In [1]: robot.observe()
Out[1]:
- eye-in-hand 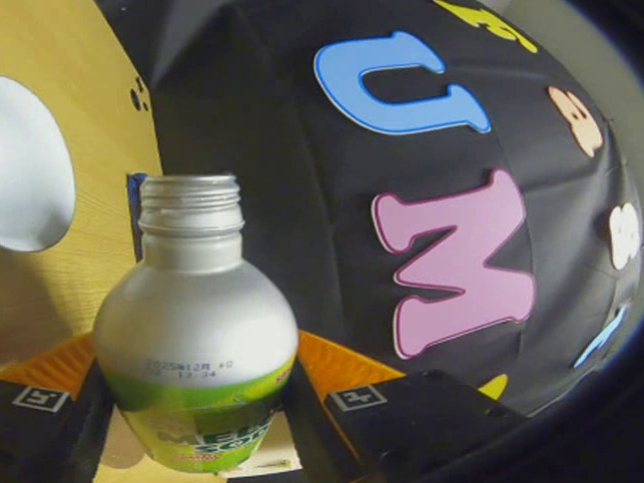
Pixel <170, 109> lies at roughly 595 mm from the camera.
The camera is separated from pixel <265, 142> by 621 mm.
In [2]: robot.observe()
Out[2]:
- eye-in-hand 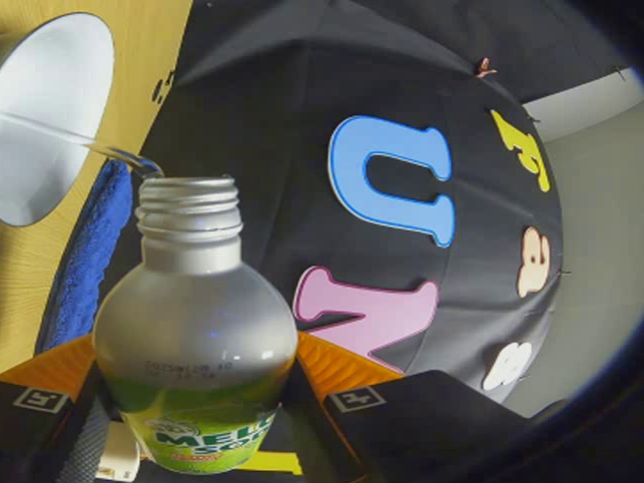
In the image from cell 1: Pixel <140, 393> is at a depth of 78 mm.
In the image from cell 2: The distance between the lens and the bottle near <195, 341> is 78 mm.
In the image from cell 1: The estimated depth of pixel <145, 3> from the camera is 467 mm.
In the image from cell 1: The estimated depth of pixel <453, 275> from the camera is 563 mm.
